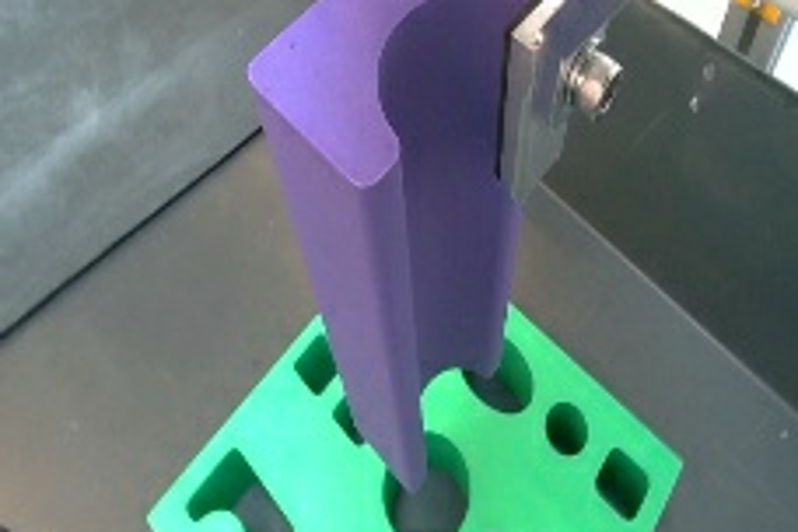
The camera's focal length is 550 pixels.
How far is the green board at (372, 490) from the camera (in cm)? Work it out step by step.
Physical span ≈ 29.9 cm
Endpoints: (173, 490), (670, 490)
Span in the image = 670 - 173 = 497 px
Distance from the camera = focal length · physical span / span in the image = 550 · 29.9 / 497 = 33.1 cm
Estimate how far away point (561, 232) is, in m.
0.473
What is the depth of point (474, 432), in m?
0.342
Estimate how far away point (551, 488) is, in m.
0.325
